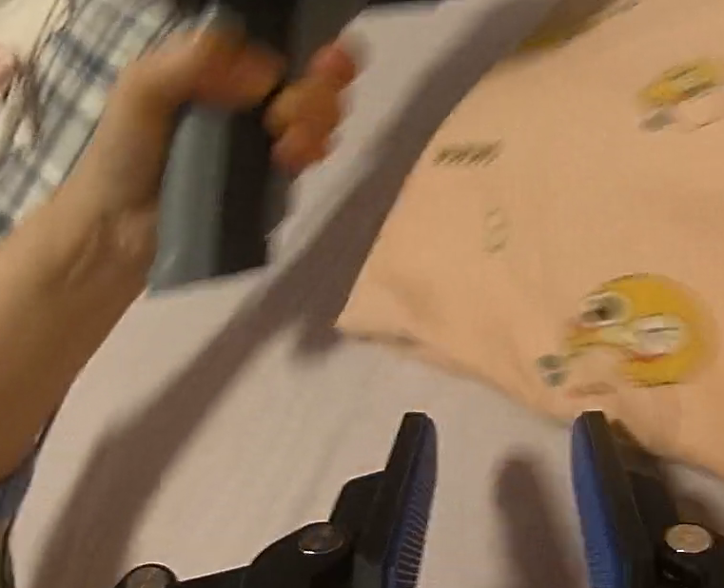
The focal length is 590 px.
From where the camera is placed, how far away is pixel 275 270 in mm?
259

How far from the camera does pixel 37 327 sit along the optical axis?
210 mm

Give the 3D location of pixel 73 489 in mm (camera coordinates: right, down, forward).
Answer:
(-172, 109, 296)

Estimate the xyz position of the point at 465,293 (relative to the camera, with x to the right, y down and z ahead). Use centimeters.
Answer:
(2.9, 0.0, 16.2)

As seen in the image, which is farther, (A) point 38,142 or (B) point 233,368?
(A) point 38,142

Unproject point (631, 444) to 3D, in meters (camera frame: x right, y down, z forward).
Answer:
(0.055, 0.032, 0.111)

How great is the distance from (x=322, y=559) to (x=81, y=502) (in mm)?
264

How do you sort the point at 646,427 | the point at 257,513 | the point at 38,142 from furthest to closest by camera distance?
the point at 38,142 → the point at 257,513 → the point at 646,427

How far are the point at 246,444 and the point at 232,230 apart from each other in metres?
0.077

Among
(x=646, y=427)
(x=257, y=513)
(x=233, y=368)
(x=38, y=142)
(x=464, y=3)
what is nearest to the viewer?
(x=646, y=427)

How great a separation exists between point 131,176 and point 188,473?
0.370ft

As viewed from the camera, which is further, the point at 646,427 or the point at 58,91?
the point at 58,91

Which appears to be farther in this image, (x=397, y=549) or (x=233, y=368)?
(x=233, y=368)

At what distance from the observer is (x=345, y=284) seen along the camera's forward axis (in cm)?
21.5

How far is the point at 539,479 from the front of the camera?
0.120m

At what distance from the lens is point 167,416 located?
256 millimetres

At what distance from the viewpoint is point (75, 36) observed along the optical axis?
2.581 feet

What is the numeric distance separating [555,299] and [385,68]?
232mm

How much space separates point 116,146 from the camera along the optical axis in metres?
0.178

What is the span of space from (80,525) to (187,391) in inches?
4.20

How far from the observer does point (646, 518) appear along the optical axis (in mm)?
76

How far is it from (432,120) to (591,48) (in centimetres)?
9.3

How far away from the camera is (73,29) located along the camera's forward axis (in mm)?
789
